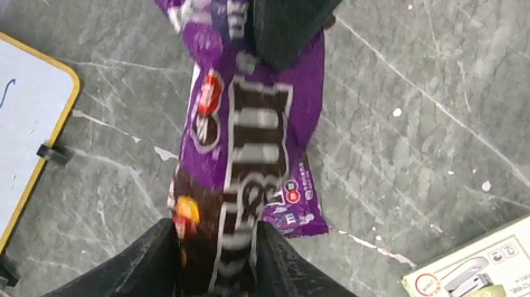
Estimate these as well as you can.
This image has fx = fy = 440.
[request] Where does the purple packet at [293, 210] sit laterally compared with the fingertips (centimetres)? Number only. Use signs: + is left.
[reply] -5
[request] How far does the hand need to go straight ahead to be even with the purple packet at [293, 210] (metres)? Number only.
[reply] 0.15
